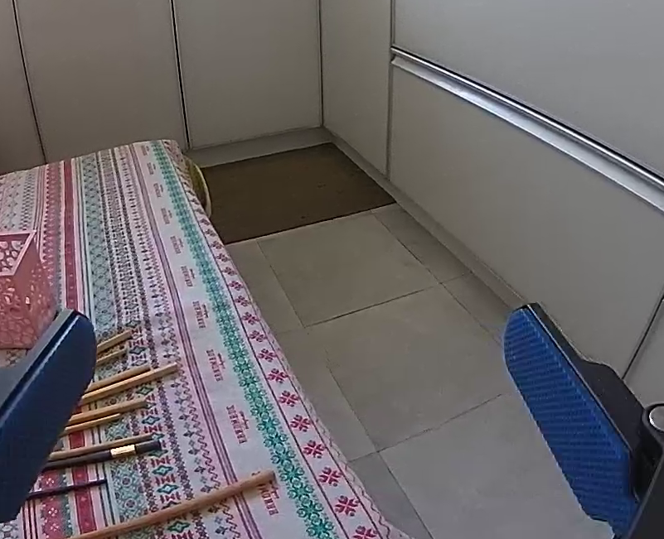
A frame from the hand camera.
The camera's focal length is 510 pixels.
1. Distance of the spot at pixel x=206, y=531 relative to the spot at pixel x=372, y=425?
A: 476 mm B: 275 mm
A
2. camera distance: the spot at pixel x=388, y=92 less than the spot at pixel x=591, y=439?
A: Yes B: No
B
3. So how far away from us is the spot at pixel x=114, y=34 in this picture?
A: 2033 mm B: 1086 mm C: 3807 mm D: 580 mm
B
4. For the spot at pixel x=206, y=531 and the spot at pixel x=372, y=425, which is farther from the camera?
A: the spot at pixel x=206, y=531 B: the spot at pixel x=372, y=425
B
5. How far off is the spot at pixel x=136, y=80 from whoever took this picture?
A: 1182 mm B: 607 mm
A
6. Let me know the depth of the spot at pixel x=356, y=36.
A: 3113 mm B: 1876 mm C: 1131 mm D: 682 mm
C
